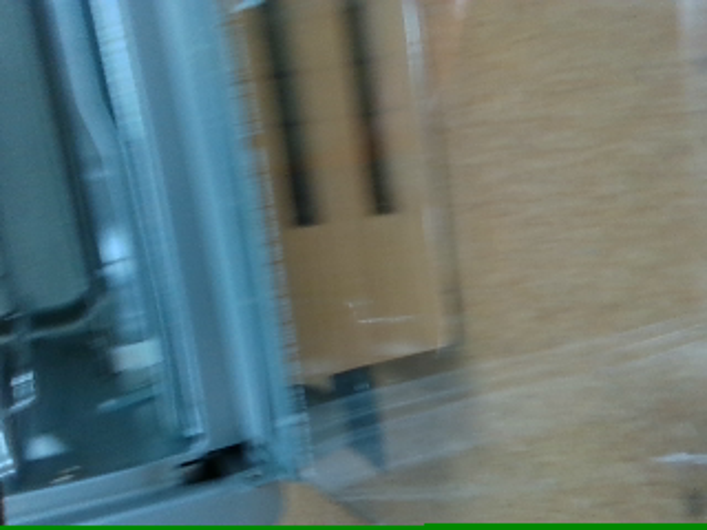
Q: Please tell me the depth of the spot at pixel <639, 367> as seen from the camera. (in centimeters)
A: 14.9 cm from the camera.
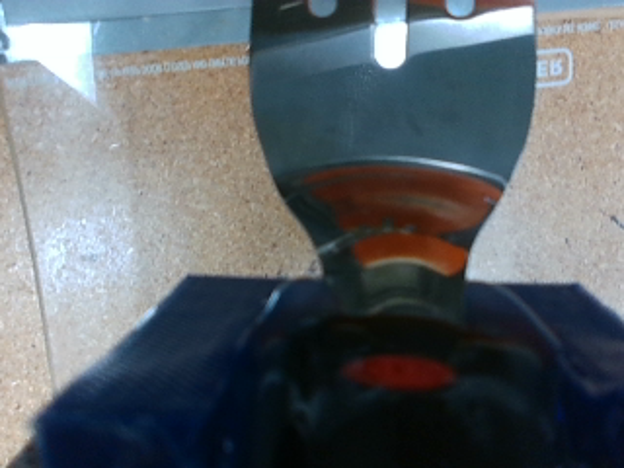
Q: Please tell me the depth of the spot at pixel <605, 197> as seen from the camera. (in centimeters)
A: 25.3 cm from the camera.
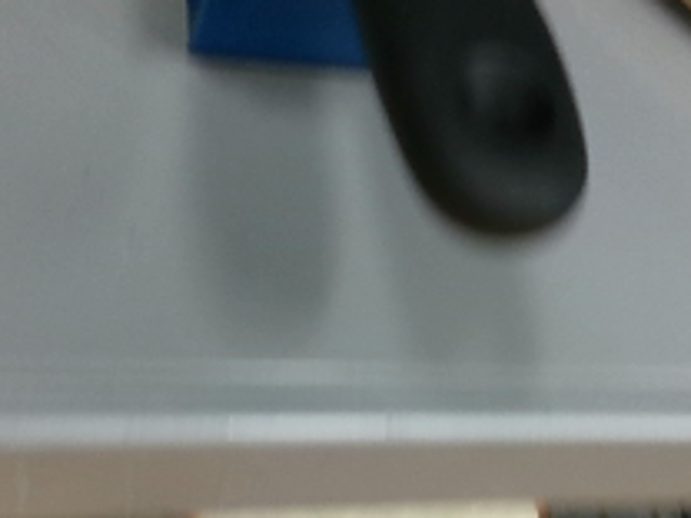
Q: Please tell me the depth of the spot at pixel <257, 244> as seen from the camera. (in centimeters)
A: 17.5 cm from the camera.
